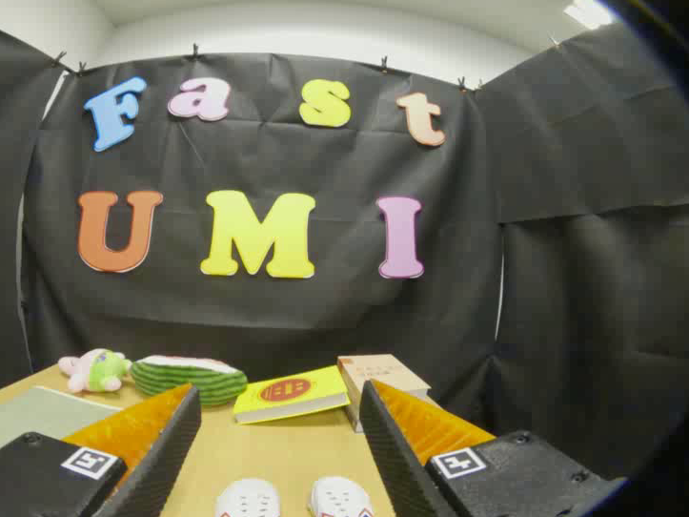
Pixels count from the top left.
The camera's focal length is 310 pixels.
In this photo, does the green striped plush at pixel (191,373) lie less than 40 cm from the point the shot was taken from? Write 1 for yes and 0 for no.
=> 0
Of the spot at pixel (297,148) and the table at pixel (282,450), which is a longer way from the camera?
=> The spot at pixel (297,148).
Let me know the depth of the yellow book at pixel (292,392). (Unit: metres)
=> 0.65 m.
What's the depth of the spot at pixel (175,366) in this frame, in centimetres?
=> 58 cm.
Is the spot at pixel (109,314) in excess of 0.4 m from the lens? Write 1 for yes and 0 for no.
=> 1
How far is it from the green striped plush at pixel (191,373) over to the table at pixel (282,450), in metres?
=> 0.29 m.
